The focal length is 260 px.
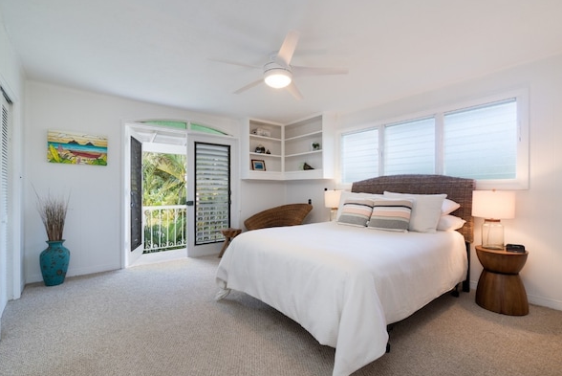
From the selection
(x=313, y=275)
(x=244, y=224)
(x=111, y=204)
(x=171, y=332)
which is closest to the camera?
(x=313, y=275)

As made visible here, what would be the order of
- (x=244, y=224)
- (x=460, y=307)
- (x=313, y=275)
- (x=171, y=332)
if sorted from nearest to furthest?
(x=313, y=275) → (x=171, y=332) → (x=460, y=307) → (x=244, y=224)

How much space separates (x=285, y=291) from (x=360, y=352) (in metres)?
0.68

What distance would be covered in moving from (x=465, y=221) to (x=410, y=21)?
2172 millimetres

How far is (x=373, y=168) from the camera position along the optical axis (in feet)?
13.0

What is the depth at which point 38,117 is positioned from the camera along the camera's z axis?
332cm

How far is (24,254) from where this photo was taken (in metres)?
3.18

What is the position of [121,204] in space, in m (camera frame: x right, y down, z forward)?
(-2.32, 0.24, 3.82)

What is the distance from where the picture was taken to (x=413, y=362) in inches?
64.8

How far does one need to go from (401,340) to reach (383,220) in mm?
1173

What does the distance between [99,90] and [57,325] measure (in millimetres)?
2824

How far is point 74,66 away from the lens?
9.28 ft

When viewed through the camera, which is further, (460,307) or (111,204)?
(111,204)

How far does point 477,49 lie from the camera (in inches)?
94.0

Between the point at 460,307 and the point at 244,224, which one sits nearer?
the point at 460,307

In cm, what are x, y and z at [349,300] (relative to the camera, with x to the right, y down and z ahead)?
(39, 65, 146)

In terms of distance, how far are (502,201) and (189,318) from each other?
311 cm

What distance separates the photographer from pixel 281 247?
2.10 metres

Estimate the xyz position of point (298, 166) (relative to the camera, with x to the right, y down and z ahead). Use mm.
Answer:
(361, -415, 5138)

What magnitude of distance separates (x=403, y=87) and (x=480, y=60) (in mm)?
847

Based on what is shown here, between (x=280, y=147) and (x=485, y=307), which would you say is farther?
(x=280, y=147)

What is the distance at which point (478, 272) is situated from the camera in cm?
285

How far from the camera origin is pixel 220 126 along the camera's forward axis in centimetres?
474
